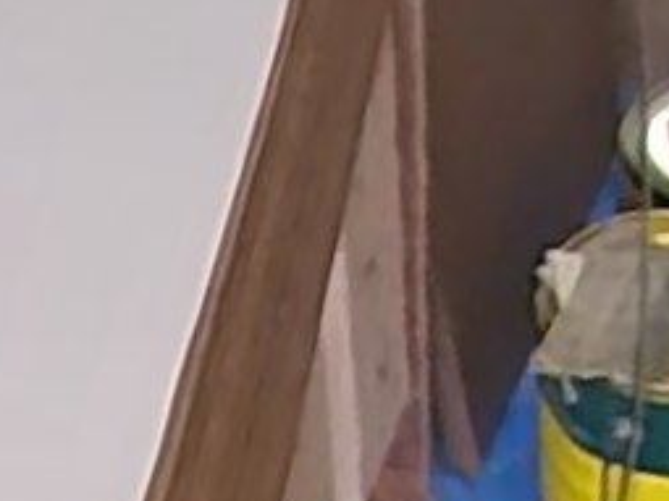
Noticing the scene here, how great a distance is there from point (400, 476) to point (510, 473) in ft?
0.33

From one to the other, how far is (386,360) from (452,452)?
189mm

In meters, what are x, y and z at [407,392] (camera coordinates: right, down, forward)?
(0.045, 0.086, 1.182)

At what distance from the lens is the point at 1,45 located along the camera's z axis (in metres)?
0.46

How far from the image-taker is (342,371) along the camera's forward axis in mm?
1088

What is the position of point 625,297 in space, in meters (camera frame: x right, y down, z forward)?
(0.170, 0.027, 1.125)

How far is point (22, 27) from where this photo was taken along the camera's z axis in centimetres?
45.2

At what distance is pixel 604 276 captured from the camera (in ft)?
3.77

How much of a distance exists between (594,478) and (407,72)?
0.885 ft

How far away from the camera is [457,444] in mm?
1315

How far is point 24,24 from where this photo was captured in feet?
1.48

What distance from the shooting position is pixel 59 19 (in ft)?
1.48

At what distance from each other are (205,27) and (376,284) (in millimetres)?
670

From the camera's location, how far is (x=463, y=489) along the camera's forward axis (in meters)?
1.33

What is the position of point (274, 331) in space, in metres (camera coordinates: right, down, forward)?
(-0.010, 0.013, 0.318)

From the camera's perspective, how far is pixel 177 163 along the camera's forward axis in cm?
48.1

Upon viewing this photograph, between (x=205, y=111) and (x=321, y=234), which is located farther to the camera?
(x=205, y=111)

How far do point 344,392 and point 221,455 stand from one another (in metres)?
0.80

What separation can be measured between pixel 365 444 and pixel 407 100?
0.20m
